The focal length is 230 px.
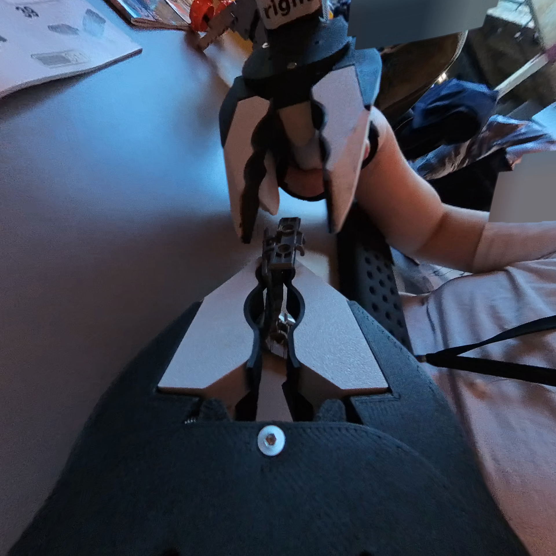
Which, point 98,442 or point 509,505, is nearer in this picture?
point 98,442

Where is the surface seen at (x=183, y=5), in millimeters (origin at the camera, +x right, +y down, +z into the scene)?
(-126, -364, 311)

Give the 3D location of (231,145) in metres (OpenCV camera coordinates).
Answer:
(-0.027, -0.078, 0.136)

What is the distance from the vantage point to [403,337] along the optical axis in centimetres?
25.5

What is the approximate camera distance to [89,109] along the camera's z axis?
160 millimetres

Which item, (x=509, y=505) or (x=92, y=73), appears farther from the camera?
(x=509, y=505)

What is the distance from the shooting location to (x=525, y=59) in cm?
445.8

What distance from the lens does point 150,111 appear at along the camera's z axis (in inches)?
7.66

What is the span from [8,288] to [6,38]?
6.24 inches

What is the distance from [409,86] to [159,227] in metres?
1.17

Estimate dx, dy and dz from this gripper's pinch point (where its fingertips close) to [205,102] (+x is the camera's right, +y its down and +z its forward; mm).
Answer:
(-78, -174, 98)

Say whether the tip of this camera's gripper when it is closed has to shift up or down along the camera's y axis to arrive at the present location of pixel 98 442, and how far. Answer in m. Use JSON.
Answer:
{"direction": "down", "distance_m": 0.052}

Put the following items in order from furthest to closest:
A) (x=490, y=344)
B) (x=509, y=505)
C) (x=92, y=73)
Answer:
1. (x=490, y=344)
2. (x=509, y=505)
3. (x=92, y=73)

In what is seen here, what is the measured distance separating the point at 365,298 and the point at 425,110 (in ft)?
4.54

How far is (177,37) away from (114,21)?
0.08m

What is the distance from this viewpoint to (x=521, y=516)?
0.20 meters

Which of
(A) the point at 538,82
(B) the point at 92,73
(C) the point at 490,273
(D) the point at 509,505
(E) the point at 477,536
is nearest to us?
(E) the point at 477,536

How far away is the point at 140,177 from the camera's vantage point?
0.16 meters

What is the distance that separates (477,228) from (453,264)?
58 mm

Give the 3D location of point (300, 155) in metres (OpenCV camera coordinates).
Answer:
(0.018, -0.099, 0.188)

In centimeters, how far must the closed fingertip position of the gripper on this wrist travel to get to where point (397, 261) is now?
61.2

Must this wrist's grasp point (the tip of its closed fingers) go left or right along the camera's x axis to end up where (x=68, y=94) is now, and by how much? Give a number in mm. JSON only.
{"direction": "left", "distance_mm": 138}

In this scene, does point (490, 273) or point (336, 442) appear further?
point (490, 273)

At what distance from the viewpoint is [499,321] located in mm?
268

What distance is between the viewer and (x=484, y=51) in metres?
4.69

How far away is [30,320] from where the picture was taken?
0.10 meters

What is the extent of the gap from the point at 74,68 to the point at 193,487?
253mm
